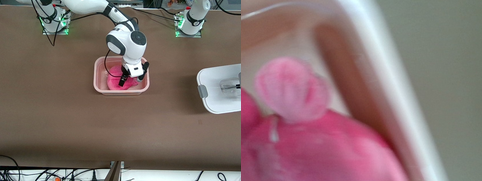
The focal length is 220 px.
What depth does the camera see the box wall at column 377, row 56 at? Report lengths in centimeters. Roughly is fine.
roughly 28 cm

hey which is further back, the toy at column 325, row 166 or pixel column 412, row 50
pixel column 412, row 50

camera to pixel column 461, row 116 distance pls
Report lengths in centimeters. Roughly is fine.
roughly 32 cm

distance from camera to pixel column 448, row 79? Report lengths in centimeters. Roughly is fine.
roughly 31 cm

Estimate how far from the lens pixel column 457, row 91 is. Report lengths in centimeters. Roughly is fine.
roughly 31 cm

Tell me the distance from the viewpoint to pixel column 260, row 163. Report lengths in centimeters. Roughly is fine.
roughly 16 cm

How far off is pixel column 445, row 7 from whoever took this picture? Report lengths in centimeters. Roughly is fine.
roughly 29 cm

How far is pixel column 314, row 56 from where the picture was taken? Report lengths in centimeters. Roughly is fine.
roughly 27 cm

